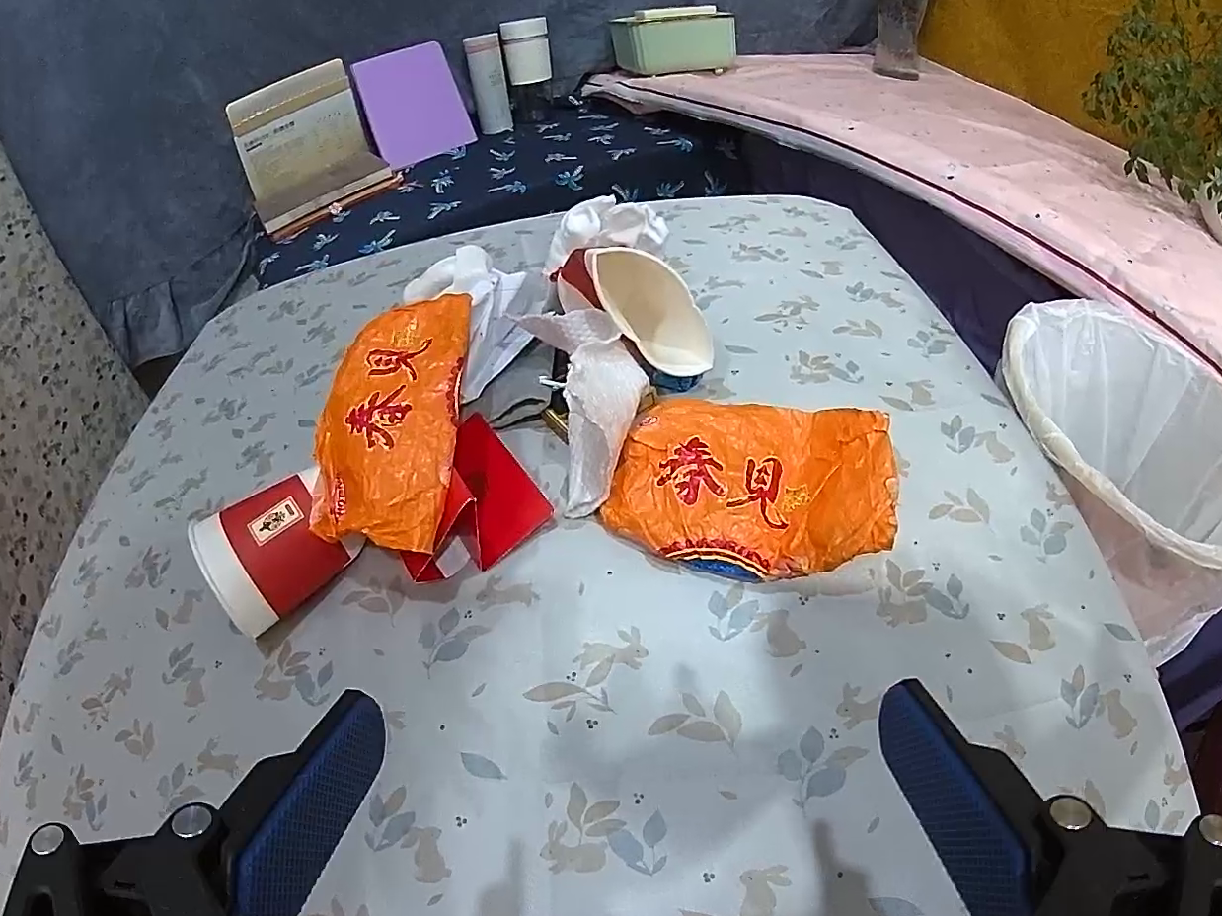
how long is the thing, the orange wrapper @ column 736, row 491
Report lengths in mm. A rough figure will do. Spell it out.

One hundred twenty-five millimetres

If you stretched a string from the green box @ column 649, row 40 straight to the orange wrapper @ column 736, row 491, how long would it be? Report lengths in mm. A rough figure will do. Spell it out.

Nine hundred five millimetres

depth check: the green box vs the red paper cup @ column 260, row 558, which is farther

The green box

